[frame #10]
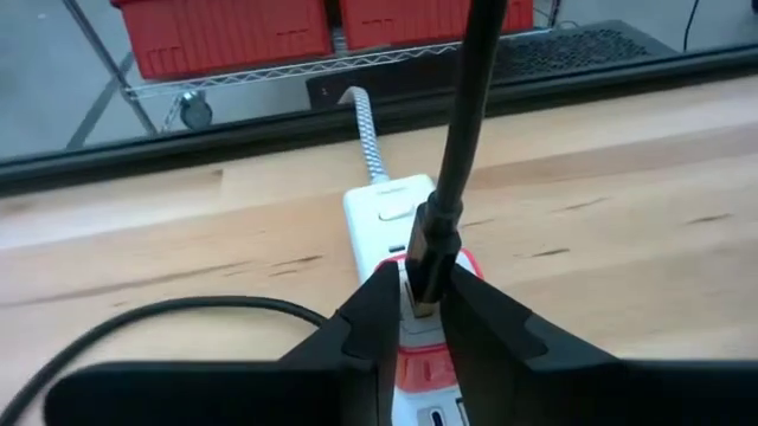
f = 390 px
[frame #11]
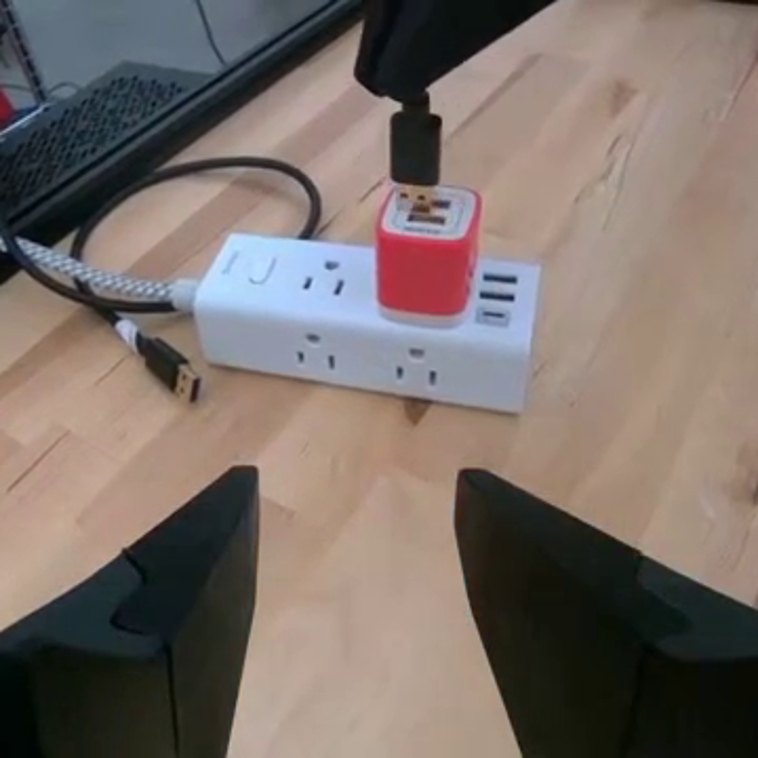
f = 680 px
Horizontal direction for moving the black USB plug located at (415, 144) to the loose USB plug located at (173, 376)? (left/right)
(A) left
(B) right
(A)
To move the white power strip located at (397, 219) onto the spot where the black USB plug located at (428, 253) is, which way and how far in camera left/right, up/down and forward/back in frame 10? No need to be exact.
right: 5 mm, down: 8 mm, back: 70 mm
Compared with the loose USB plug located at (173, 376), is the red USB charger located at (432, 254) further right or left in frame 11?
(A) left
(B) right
(B)
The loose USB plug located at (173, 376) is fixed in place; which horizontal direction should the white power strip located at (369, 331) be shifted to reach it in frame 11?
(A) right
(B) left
(B)
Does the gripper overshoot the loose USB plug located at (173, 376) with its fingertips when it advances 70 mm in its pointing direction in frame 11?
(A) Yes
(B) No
(B)
